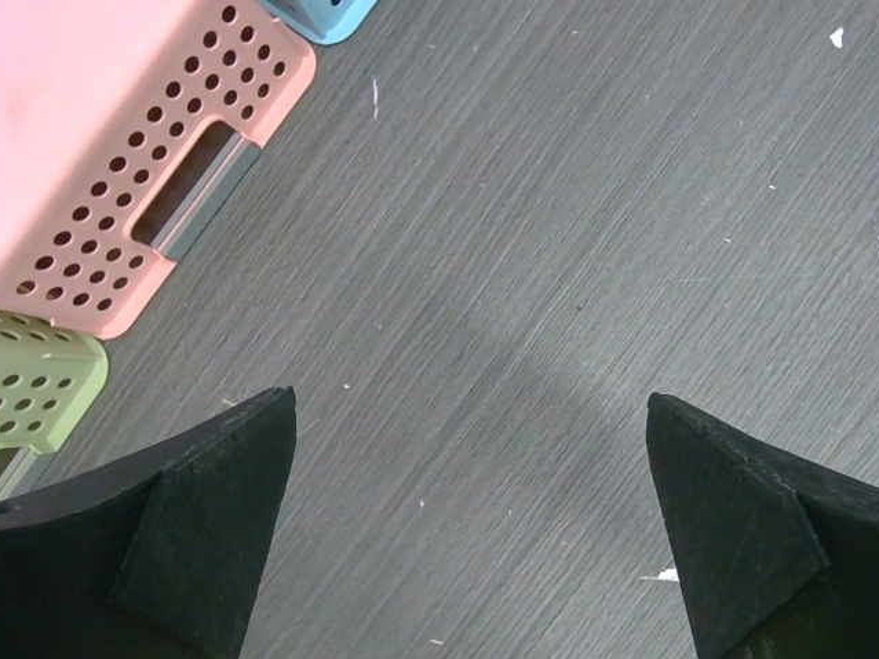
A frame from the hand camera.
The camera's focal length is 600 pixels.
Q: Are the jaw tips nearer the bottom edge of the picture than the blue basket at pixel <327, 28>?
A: yes
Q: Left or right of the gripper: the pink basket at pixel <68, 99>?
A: left
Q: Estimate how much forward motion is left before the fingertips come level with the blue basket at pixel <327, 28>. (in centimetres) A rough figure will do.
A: 26 cm
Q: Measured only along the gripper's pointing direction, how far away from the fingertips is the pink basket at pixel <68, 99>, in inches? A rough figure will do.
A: 7 in
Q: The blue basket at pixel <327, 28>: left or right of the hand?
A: left
